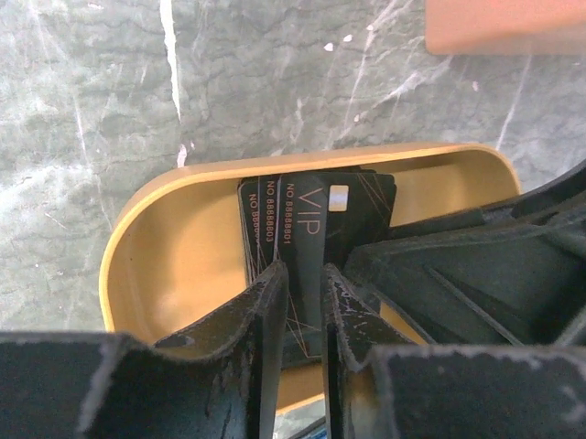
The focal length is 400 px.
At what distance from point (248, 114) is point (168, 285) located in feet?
0.27

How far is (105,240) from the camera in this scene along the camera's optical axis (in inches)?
6.53

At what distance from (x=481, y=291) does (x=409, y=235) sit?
48 mm

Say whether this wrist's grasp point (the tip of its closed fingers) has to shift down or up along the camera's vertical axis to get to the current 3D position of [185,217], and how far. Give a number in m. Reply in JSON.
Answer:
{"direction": "up", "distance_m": 0.019}

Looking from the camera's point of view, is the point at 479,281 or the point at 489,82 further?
the point at 489,82

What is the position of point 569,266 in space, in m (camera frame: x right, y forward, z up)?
(0.089, 0.121, -0.015)

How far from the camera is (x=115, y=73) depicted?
0.15 m

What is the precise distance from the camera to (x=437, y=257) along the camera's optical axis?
143mm

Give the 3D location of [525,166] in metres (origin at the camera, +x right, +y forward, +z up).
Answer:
(0.150, 0.245, 0.034)

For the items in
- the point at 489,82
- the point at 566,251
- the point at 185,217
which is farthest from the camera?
the point at 489,82

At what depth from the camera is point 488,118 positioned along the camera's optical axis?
22.5cm

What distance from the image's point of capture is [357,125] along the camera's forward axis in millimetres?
195

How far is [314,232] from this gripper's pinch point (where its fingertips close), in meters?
0.02

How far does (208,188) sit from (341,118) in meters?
0.07

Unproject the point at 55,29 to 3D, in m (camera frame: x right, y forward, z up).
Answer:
(-0.084, 0.145, 0.067)

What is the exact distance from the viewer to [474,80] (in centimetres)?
21.5

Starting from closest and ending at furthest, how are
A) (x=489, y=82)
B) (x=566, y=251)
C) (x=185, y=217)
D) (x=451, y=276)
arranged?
(x=566, y=251) → (x=451, y=276) → (x=185, y=217) → (x=489, y=82)

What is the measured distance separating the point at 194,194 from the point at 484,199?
5.92 inches

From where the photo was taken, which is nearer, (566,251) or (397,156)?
(566,251)

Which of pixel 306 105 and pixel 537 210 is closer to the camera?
pixel 537 210

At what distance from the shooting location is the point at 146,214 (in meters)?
0.16

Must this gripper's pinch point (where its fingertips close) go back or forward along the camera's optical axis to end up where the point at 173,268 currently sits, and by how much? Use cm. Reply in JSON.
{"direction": "forward", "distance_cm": 2.6}

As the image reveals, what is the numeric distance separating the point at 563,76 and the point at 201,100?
0.23 m

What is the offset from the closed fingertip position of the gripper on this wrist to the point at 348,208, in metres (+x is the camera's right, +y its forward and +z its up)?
(0.020, 0.017, 0.023)

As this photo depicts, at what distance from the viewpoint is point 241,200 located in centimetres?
15.6

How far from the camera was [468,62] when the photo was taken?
0.693 ft
